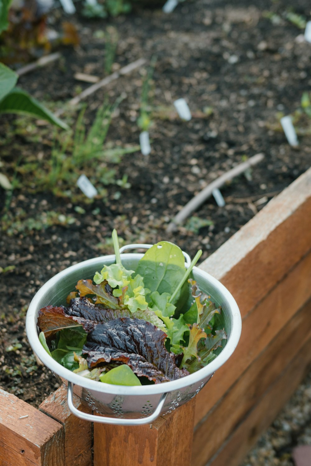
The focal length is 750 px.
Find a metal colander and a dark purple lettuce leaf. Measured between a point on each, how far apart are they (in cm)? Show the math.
Metal colander: at (119, 395), depth ≈ 74.2 cm
Dark purple lettuce leaf: at (133, 349), depth ≈ 79.9 cm
Difference in the image plane ≈ 3.9 cm
Depth difference = 79.9 - 74.2 = 5.7 cm
Straight-line distance = sqrt(difference in the image plane^2 + depth difference^2) = sqrt(3.9^2 + 5.7^2) = 6.9 cm
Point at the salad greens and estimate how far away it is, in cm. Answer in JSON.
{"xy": [135, 321], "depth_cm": 81.1}
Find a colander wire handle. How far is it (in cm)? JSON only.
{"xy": [113, 420], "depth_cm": 74.0}
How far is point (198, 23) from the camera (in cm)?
223.9
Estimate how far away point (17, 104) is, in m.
1.352
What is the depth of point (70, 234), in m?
1.326
